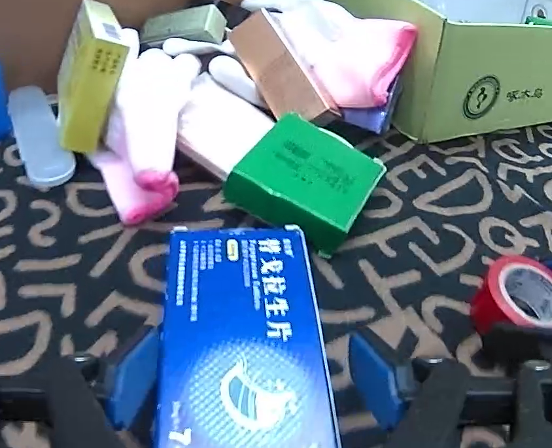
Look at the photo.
Prompt: Identify the one closer to the camera: the spot at column 29, row 197 or the spot at column 175, row 314.
Response: The spot at column 175, row 314, it seems.

Prompt: Give me the depth of the spot at column 363, row 132. Roughly is fine.
Response: Roughly 32 centimetres.

Prompt: If you measured straight from the spot at column 212, row 87 to the spot at column 175, row 314 with a ruler, what would you get? Roughly is fine.
Response: roughly 17 centimetres

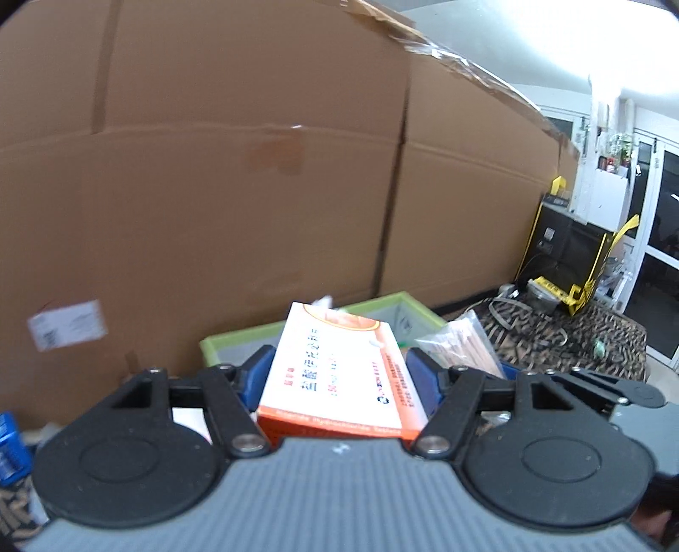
Prompt: Identify the one closer to the camera: the spot at column 450, row 118 or the spot at column 603, row 300.
Response: The spot at column 450, row 118, it seems.

Prompt: Give me the depth of the spot at column 195, row 119. Roughly is fine.
Response: Roughly 23 centimetres.

Prompt: If you measured straight from the spot at column 541, row 71 to the spot at column 206, row 131 with a ruler, what would you get? Roughly is fine.
Response: roughly 297 centimetres

